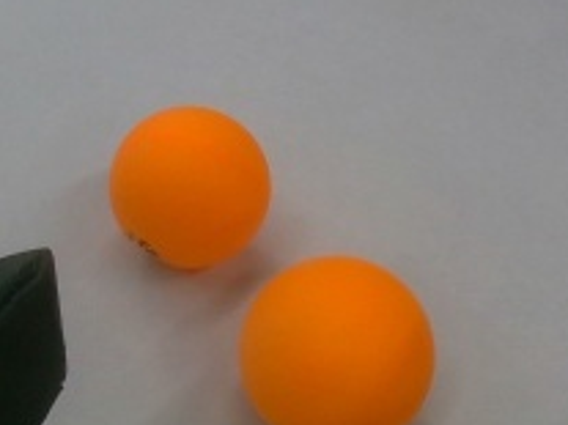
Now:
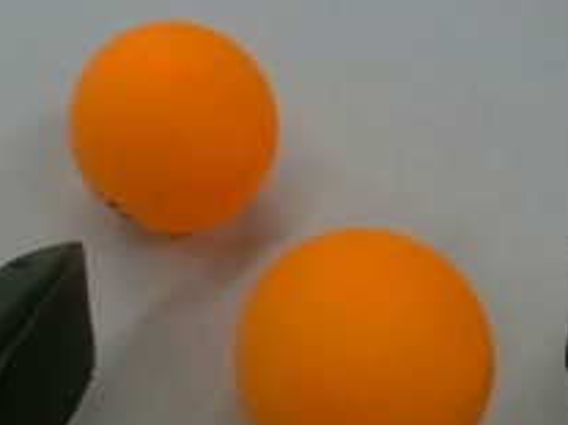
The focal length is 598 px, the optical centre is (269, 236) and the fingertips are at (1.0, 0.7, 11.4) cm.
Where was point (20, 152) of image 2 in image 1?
[62, 205]
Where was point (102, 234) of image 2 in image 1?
[131, 267]
